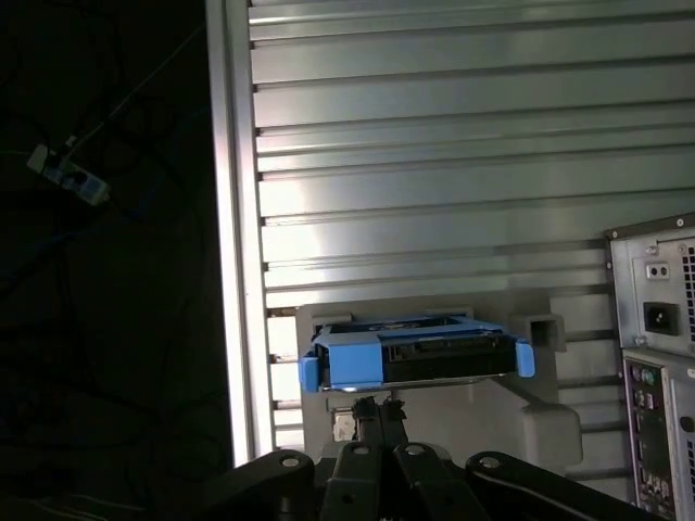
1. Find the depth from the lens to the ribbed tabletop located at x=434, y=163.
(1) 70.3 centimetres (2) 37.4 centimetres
(2)
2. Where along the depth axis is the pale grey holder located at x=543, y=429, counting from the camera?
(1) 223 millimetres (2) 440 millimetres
(1)
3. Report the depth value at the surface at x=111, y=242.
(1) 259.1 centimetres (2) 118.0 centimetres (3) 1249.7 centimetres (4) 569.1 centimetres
(2)
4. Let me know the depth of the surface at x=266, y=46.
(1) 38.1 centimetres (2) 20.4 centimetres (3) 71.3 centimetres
(1)
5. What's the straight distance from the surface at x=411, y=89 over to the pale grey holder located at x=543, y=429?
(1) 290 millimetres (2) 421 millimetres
(1)
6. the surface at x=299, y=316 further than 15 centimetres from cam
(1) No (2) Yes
(2)
